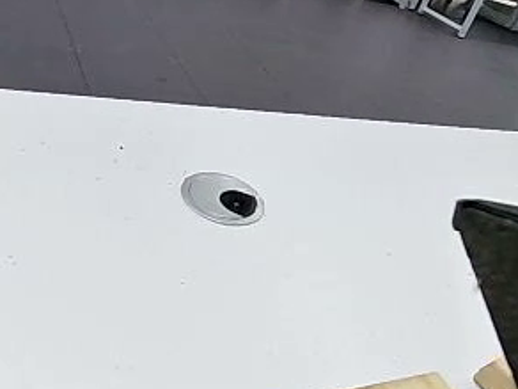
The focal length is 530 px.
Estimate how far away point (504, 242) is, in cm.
8.2
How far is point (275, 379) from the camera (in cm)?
26.0
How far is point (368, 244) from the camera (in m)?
0.38
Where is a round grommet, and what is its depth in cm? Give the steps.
Pixel: (220, 198)
Endpoints: (184, 186), (263, 212)
Apparent size = √((263 − 184)² + (212 − 186)²) = 83 px
True size ≈ 5.9 cm
Distance from the camera = focal length × true size ÷ apparent size = 530 × 5.9 ÷ 83 = 37.7 cm
